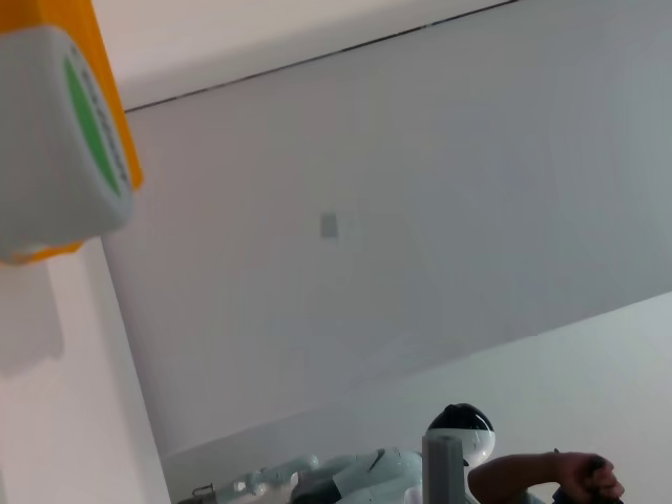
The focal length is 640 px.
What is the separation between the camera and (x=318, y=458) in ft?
8.223

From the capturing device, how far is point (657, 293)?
79.6 centimetres

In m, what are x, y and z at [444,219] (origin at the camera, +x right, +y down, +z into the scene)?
(0.145, -0.043, 0.795)

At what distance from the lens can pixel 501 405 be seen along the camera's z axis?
2.571 metres

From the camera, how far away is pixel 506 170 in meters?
0.805

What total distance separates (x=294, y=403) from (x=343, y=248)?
19.7cm

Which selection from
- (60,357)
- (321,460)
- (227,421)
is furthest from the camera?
(321,460)

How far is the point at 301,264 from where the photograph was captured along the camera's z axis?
0.782 meters

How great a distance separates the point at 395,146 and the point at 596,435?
7.199 ft

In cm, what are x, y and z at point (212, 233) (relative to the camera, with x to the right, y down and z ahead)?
(-14.1, -2.6, 78.1)

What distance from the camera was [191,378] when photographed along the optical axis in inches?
30.02

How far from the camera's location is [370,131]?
2.633 feet

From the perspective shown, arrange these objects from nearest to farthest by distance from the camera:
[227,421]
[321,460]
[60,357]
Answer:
1. [60,357]
2. [227,421]
3. [321,460]

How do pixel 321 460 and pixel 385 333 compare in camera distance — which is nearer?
pixel 385 333

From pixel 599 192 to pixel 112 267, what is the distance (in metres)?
0.605

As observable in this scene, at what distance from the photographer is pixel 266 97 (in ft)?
2.630

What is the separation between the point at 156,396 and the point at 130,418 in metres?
0.089

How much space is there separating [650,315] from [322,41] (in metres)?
2.353

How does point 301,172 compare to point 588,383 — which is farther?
point 588,383

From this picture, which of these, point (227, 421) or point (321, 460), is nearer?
point (227, 421)

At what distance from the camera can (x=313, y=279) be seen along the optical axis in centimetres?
78.1

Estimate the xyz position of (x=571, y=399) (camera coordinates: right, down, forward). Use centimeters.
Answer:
(97.5, 58.1, 258.4)

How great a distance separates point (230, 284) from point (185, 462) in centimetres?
192.7
